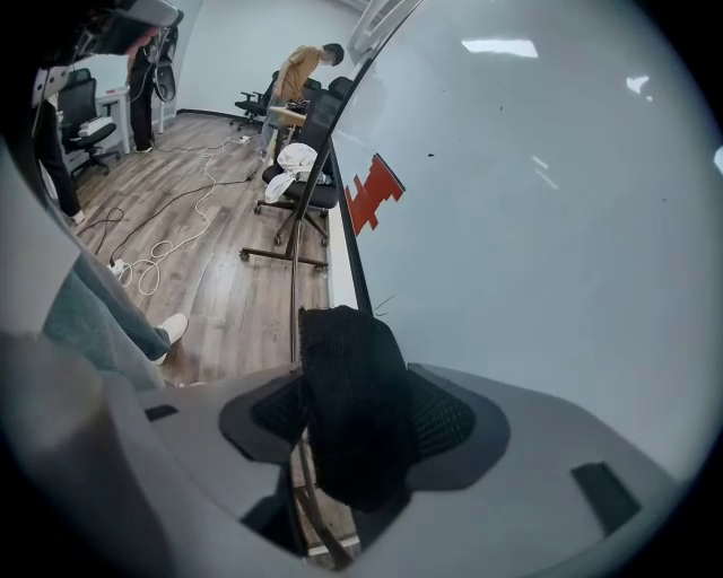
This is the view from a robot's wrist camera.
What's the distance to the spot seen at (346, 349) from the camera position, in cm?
9.9 cm
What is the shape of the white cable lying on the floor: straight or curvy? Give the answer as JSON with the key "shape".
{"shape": "curvy"}
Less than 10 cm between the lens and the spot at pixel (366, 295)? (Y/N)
N
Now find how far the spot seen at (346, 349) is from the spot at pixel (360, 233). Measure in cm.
14.8 cm
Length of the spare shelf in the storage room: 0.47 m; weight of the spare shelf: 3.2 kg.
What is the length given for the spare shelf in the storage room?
0.47 m
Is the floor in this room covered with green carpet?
No, the floor has wood-look planks.
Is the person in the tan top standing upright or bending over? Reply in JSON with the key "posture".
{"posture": "bending over"}
